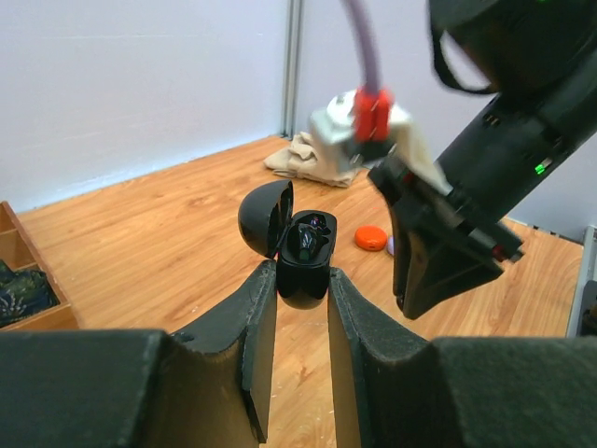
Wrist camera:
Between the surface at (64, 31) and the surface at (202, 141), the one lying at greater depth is the surface at (202, 141).
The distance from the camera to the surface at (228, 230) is 22.2 in.
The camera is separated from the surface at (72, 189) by 24.7 in.
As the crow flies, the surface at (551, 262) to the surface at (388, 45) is 21.1 in.
